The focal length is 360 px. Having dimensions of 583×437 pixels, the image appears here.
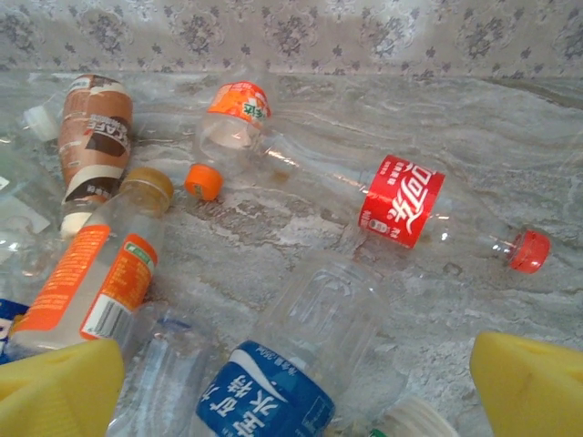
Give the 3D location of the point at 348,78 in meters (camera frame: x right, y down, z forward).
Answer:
(0.068, -0.172, 0.433)

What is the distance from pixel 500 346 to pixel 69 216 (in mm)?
301

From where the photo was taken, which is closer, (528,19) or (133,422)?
(133,422)

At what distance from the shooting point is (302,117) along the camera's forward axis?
1.285 feet

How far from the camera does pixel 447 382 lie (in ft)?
0.758

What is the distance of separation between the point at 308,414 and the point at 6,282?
0.853ft

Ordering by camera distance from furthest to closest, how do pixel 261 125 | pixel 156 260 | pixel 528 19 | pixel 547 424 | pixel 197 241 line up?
1. pixel 528 19
2. pixel 261 125
3. pixel 197 241
4. pixel 156 260
5. pixel 547 424

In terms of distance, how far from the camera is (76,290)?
0.207 meters

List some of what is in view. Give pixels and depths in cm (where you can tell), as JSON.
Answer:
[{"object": "crumpled orange-capped bottle", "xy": [232, 114], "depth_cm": 31.8}, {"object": "orange-label bottle", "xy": [90, 287], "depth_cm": 21.0}, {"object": "brown-label bottle", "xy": [92, 137], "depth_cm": 30.2}, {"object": "red-label bottle", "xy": [401, 199], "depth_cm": 25.0}, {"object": "clear blue-label bottle", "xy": [264, 401]}]

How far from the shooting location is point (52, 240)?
0.301m

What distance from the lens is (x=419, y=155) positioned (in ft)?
1.162

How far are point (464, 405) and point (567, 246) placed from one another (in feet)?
0.544

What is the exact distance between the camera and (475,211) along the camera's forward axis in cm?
25.5

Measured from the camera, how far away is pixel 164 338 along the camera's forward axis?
251 millimetres

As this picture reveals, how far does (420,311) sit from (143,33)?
0.447 meters

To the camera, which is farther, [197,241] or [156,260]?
[197,241]

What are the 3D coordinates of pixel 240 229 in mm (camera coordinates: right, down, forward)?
(-45, 9, 305)

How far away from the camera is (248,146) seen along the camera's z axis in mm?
312
